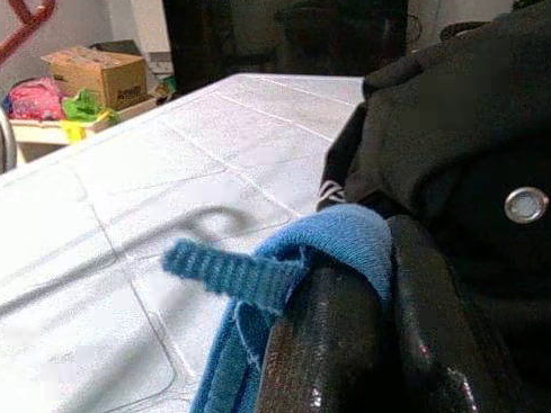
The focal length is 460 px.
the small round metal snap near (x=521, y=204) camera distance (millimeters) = 152
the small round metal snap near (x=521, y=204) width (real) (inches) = 0.5
